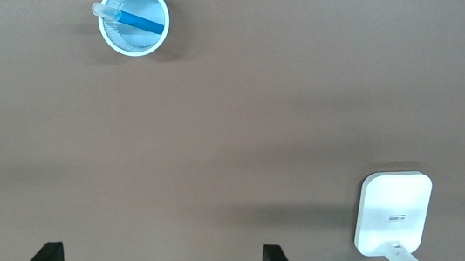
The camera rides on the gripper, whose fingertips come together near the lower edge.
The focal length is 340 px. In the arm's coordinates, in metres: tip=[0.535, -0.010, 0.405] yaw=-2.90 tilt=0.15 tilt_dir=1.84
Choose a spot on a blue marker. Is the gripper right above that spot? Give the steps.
Blue marker: pixel (139, 21)
Spot straight below the gripper: (178, 100)
Offset right in the picture ≈ -0.051 m
Offset up in the picture ≈ 0.123 m
Picture right, in the arm's axes = (cos(yaw), sin(yaw)) = (cos(-2.90), sin(-2.90)) = (-0.971, -0.239)
Picture up, in the arm's axes = (-sin(yaw), cos(yaw)) = (0.239, -0.971)
Move = offset right × picture right + offset up × picture up = -0.051 × (-0.971, -0.239) + 0.123 × (0.239, -0.971) = (0.079, -0.107) m
Target = tip + move = (0.535, -0.010) + (0.079, -0.107) = (0.614, -0.117) m
Distance to move = √(0.079² + (-0.107)²) = 0.133 m
Lined up (within 0.02 m)? 0.133 ≥ 0.02, so no
